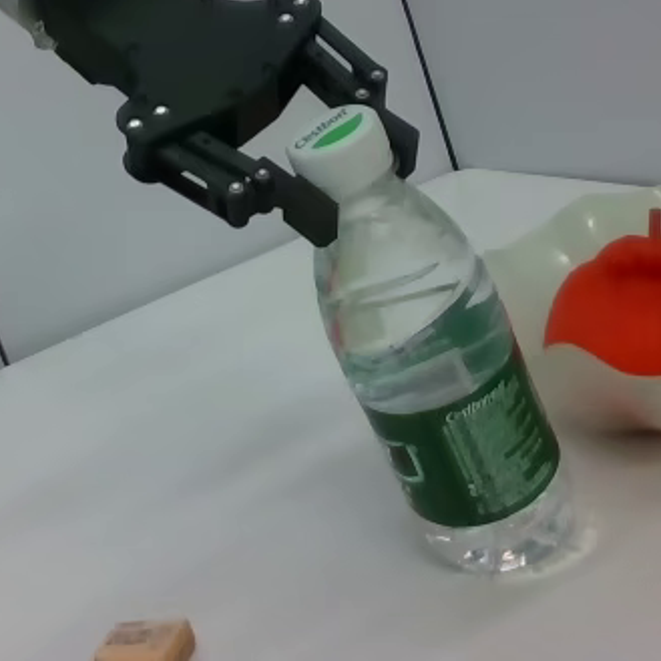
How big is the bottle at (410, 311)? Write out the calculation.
True size ≈ 17.2 cm
Edge pixels: (326, 115), (520, 567)
Size in pixels = √((520 - 326)² + (567 - 115)²) = 492 px
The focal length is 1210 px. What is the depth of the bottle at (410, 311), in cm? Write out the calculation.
Distance from the camera = focal length × true size / size in pixels = 1210 × 17.2 / 492 = 42.3 cm
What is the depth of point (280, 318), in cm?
80.1
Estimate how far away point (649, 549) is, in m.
0.426
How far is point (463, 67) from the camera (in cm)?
95.9
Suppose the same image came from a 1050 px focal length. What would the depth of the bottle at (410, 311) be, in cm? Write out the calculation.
Distance from the camera = focal length × true size / size in pixels = 1050 × 17.2 / 492 = 36.7 cm
